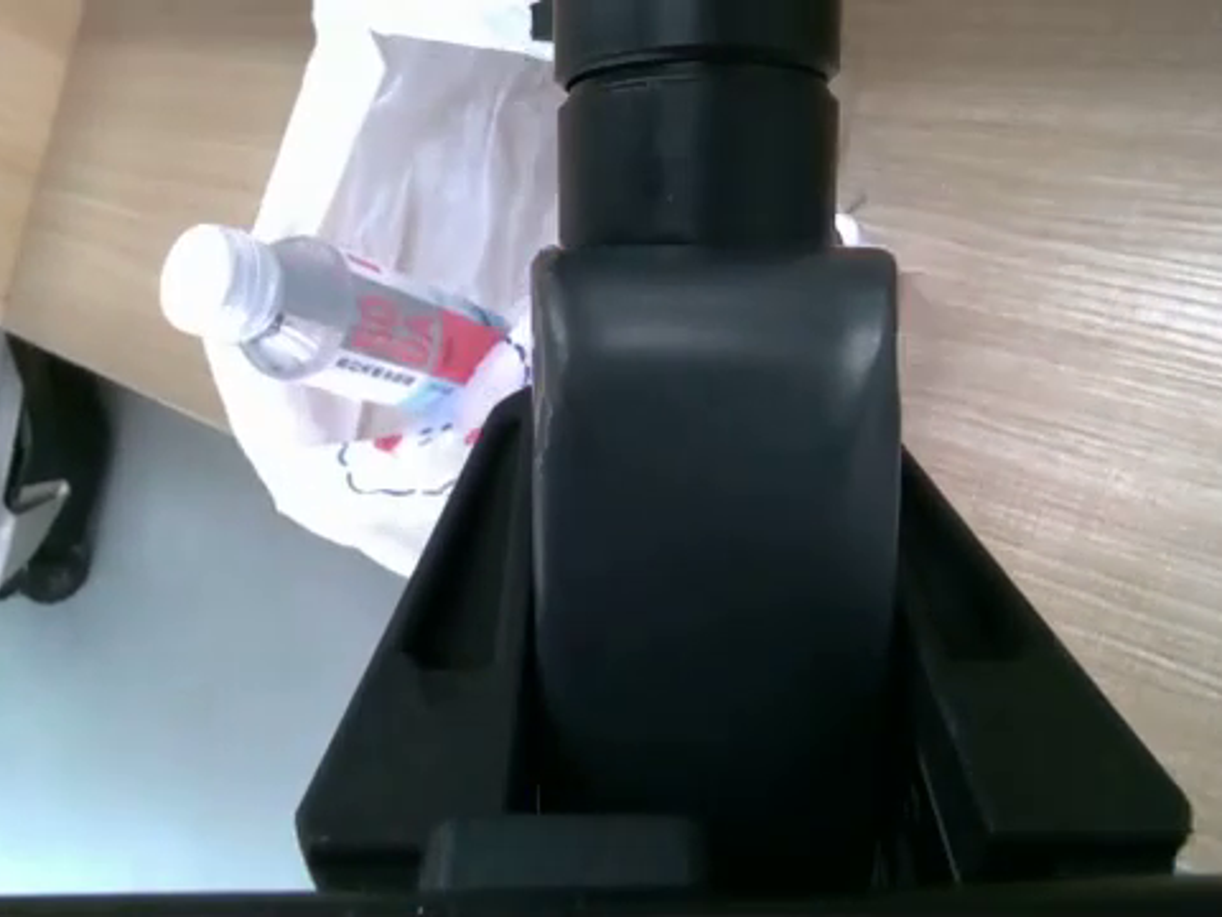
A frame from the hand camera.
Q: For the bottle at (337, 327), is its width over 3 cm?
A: Yes
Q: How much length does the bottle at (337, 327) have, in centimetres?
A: About 12.6 cm
